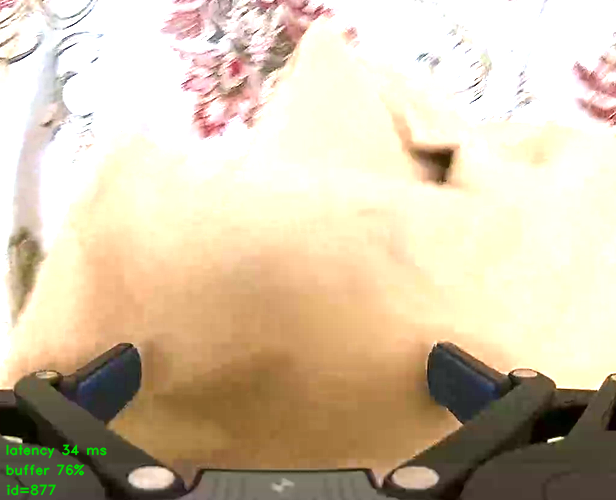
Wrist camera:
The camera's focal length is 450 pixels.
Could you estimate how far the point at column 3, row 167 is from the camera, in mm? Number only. 172
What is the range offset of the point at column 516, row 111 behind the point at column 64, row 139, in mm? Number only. 75
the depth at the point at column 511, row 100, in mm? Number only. 285
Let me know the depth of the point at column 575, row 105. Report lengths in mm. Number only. 275
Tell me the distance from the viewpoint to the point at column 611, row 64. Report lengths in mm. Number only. 289
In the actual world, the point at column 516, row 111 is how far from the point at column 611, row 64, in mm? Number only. 125
